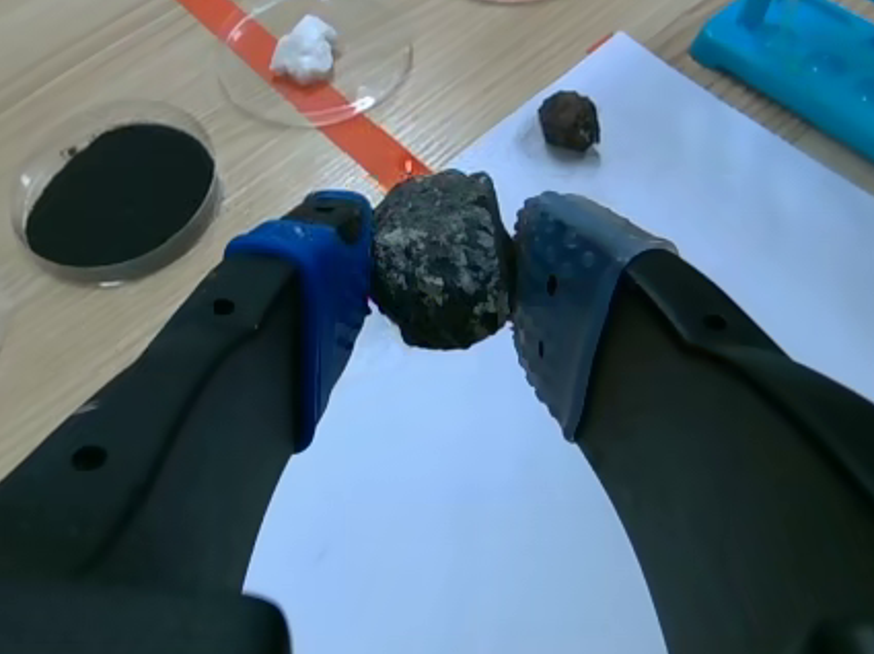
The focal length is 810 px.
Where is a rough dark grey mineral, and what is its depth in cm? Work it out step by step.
Pixel: (443, 249)
Edge pixels: (442, 173), (442, 348)
Size in the image = 348 - 173 = 175 px
True size ≈ 3.0 cm
Depth = focal length × true size / size in the image = 810 × 3.0 / 175 = 13.9 cm
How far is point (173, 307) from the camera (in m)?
0.307
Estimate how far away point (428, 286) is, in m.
0.128
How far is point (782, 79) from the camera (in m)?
0.324
